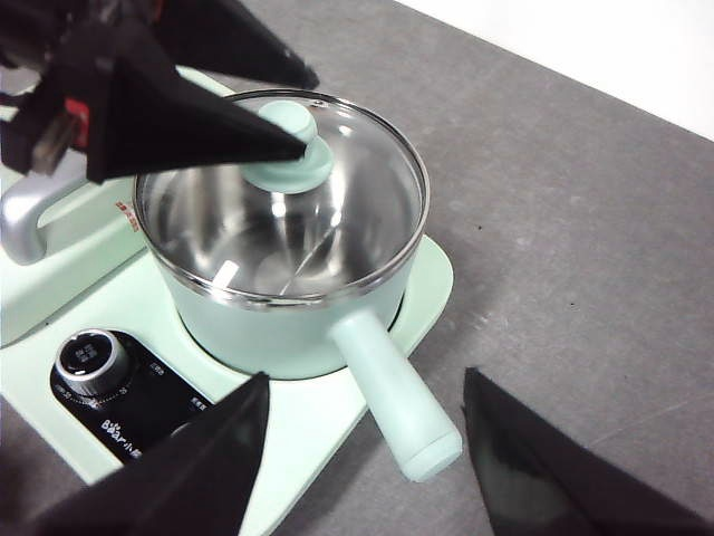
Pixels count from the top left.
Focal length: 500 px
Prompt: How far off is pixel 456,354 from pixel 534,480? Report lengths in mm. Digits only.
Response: 310

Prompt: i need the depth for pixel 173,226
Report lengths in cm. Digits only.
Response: 26.4

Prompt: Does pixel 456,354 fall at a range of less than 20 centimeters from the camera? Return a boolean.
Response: False

